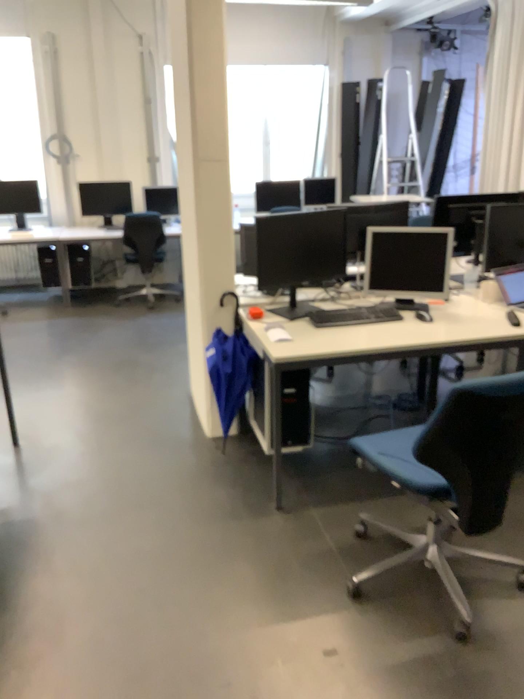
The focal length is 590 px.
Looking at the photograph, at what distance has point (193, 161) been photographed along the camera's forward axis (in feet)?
9.36

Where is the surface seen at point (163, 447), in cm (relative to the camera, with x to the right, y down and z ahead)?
(-53, 58, 319)

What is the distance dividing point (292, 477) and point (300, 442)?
0.63ft

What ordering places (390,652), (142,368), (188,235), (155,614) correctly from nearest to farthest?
(390,652) → (155,614) → (188,235) → (142,368)

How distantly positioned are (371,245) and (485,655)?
1932mm

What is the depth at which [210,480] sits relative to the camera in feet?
9.41

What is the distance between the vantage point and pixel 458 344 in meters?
2.60

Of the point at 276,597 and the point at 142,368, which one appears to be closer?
the point at 276,597

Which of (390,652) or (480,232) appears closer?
(390,652)

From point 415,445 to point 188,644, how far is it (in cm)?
99

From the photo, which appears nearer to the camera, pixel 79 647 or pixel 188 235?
pixel 79 647

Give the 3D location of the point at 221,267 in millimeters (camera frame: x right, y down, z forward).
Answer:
(-206, -384, 3037)

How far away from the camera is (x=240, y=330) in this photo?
3000 millimetres

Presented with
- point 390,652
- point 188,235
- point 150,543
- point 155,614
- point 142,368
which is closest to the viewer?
point 390,652

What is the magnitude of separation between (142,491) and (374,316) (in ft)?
4.59

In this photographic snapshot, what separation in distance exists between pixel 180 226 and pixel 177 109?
561mm

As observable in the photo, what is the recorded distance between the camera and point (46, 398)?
12.6 ft

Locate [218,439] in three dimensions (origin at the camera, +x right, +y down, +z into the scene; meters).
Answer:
(-0.24, 0.55, 3.28)

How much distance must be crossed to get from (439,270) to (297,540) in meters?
1.54

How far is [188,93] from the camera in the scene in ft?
9.06

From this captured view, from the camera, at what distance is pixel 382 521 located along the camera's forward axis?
2461mm

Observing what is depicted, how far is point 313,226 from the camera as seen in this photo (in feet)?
9.72

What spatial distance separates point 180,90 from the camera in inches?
109
